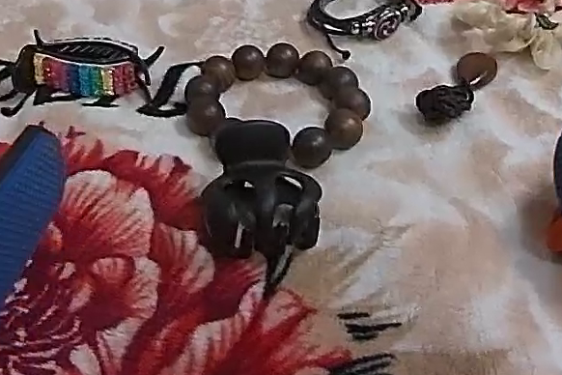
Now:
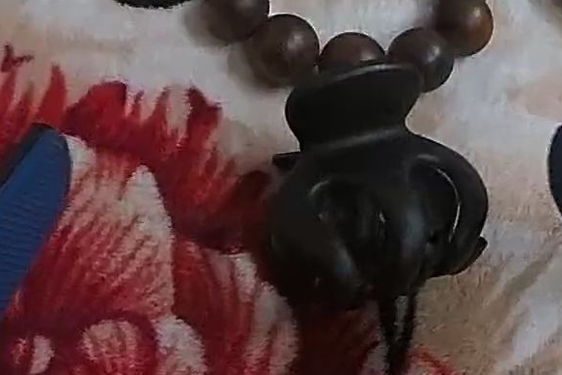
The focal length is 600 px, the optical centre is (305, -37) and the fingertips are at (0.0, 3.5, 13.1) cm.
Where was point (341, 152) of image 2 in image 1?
[242, 168]
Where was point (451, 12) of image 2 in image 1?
[334, 120]
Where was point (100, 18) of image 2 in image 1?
[127, 119]
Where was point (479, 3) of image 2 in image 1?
[355, 117]
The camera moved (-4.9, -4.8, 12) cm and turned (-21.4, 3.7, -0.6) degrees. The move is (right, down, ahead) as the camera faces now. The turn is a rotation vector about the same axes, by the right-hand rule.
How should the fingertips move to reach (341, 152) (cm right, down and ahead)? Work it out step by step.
In image 1: (242, 168)
Lens distortion: small
With the camera's turn undone = (242, 168) rotated by (21.4, -3.7, 0.6) degrees = (206, -64)
Disparity in y = -64 - 152 = -216 px
Pixels from centre = -64 - (-37) = -27 px
Depth = (focal length × move down - pixels from centre × move ahead) / disparity = (600 × (-4.8) - (-27) × 12) / (-216) = (-2880 - (-324)) / (-216) = -2556 / (-216) = 11.8 cm
Right of the camera ≈ 0.7 cm
Down from the camera ≈ 3.9 cm
From the fingertips = (right, down, depth) - fingertips = (0.7, 3.9, 11.8) - (0.0, 3.5, 13.1) = (0.7, 0.4, -1.3) cm
Between the fingers? yes
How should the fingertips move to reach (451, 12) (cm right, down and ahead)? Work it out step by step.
In image 1: (334, 120)
Lens distortion: small
With the camera's turn undone = (334, 120) rotated by (21.4, -3.7, 0.6) degrees = (294, -108)
Disparity in x = 294 - 451 = -157 px
Pixels from centre = 294 - 305 = -11 px
Depth = (focal length × move right - pixels from centre × move ahead) / disparity = (600 × (-4.9) - (-11) × 12) / (-157) = (-2940 - (-132)) / (-157) = -2808 / (-157) = 17.9 cm
Right of the camera = (x - centre x) × depth / focal length = (451 - 305) × 17.9 / 600 = 4.4 cm
Down from the camera = (y - centre y) × depth / focal length = (12 - (-37)) × 17.9 / 600 = 1.5 cm
From the fingertips = (right, down, depth) - fingertips = (4.4, 1.5, 17.9) - (0.0, 3.5, 13.1) = (4.4, -2.0, 4.8) cm
Between the fingers? no
